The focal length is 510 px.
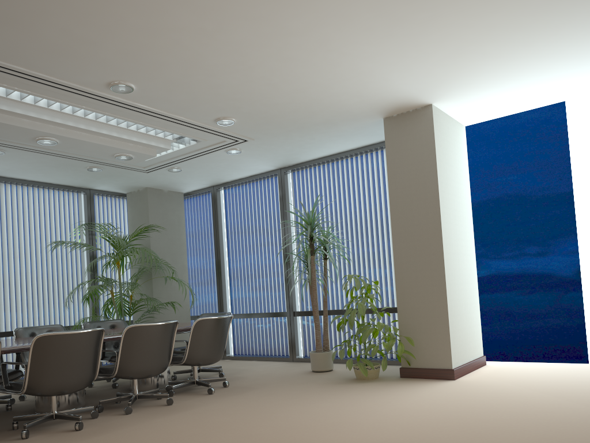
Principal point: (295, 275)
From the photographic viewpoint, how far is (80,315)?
8.36m

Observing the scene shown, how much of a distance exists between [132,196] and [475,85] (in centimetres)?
605

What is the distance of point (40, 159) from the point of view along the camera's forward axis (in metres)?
6.73

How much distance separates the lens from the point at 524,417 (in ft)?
12.5

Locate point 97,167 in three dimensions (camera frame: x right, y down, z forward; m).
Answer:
(-2.82, -1.54, 7.25)

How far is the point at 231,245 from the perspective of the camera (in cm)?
889

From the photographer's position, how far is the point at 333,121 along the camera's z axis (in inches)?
237

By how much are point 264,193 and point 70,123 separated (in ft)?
12.0

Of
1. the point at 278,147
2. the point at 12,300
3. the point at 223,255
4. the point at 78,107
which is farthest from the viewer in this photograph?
the point at 223,255

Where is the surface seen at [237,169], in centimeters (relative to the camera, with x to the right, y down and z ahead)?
(-90, -165, 794)

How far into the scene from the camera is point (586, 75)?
511 cm

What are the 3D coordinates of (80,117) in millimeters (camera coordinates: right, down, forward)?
(-2259, -1664, 5348)

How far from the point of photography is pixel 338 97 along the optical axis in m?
5.26

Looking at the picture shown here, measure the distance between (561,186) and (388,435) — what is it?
30.0 metres

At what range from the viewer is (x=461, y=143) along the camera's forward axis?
6.32m

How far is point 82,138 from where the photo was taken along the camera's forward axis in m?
5.52

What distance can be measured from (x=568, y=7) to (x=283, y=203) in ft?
15.8

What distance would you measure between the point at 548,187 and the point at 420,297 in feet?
90.2

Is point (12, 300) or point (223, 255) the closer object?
point (12, 300)

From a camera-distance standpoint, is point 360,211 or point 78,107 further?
point 360,211

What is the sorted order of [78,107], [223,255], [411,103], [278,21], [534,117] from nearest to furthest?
[278,21] → [78,107] → [411,103] → [223,255] → [534,117]

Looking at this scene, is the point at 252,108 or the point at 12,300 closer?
the point at 252,108

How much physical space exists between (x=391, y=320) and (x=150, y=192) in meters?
4.66
